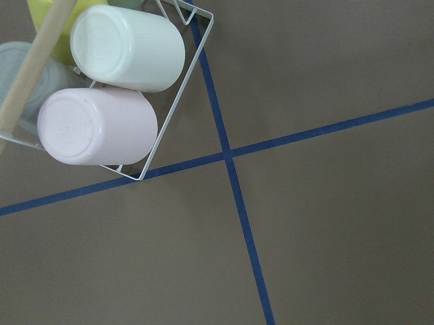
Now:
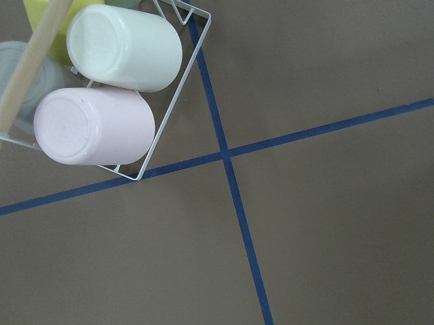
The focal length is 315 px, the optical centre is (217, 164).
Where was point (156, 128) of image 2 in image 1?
[159, 128]
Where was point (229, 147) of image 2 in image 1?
[231, 148]
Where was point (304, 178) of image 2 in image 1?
[307, 178]
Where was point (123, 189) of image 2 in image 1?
[125, 189]
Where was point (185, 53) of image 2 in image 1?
[188, 54]
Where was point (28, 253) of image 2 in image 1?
[30, 253]
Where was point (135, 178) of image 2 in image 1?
[137, 178]
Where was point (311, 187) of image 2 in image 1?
[313, 187]
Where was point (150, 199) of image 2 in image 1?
[153, 199]
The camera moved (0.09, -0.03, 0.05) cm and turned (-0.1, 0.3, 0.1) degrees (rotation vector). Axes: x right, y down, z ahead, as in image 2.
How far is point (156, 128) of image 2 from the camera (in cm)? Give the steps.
In image 1: (159, 128)
Lens distortion: small
With the camera's turn undone = (159, 128) rotated by (0.1, -0.3, -0.1) degrees = (157, 128)
Disparity in x = 157 - 156 = 1 px, too small to triangulate
Depth by eye ≈ 39.5 cm
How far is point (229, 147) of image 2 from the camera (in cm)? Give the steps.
In image 1: (231, 148)
Lens distortion: small
With the camera's turn undone = (231, 148) rotated by (0.1, -0.3, -0.1) degrees = (229, 147)
Disparity in x = 229 - 229 = 0 px, too small to triangulate
Depth by eye ≈ 39.3 cm
